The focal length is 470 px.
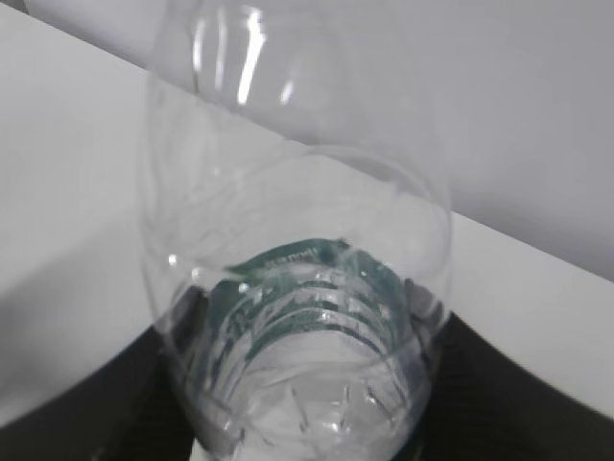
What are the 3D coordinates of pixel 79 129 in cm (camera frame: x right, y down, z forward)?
(-20.4, -7.4, 42.1)

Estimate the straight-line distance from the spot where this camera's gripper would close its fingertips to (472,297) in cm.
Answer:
20.0

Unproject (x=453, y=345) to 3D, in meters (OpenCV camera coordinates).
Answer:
(0.027, 0.025, 0.088)

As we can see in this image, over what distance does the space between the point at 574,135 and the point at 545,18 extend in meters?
0.07

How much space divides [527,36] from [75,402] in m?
0.29

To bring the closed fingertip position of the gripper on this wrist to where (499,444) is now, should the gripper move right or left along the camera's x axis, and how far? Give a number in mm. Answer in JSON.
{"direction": "right", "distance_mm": 26}

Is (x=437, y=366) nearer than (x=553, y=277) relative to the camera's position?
Yes

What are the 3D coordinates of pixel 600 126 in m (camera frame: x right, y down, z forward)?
(0.173, -0.052, 0.283)

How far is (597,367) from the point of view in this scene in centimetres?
25.7

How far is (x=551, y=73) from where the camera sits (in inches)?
11.08

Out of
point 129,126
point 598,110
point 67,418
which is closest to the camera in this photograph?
point 67,418

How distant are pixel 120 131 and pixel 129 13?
16.0 centimetres

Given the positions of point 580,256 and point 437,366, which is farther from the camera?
point 580,256

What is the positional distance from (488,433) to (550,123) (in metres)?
0.28

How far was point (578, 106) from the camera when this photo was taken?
0.930 feet

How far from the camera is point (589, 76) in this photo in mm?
270

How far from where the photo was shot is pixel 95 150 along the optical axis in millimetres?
399

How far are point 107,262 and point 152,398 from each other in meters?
0.27

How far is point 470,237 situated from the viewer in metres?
0.33

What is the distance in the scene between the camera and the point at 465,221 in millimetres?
338

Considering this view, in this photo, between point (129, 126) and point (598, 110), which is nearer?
point (598, 110)

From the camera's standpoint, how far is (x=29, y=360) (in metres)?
0.27

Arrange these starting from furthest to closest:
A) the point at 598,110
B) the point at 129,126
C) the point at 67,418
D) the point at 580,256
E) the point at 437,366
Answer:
the point at 129,126 → the point at 580,256 → the point at 598,110 → the point at 437,366 → the point at 67,418

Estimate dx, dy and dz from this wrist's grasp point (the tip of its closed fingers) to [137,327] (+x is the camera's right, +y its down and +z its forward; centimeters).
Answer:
(-10.1, 4.3, 16.0)

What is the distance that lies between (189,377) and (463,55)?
28.1cm

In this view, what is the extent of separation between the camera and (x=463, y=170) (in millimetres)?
361

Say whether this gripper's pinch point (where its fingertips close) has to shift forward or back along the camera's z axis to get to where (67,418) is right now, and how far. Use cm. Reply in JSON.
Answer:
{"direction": "back", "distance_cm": 5.4}
